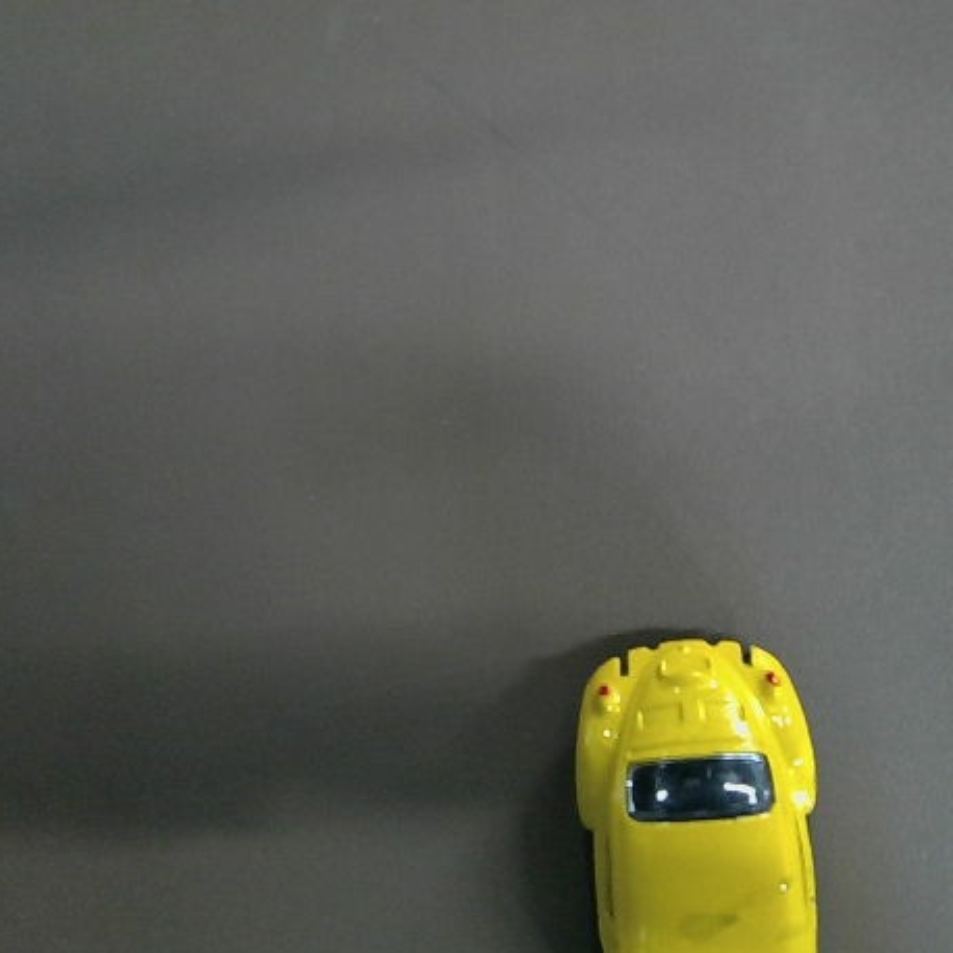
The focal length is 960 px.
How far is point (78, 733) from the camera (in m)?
0.200
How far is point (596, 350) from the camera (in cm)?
19.1
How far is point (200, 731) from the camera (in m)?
0.199
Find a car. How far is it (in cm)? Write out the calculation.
Position in the image: (693, 739)
Opposite edges: (584, 824), (806, 816)
Span in pixels = √((806 - 584)² + (824 - 816)²) = 222 px
Actual span ≈ 3.8 cm
Depth = focal length · actual span / span in pixels = 960 · 3.8 / 222 = 16.4 cm
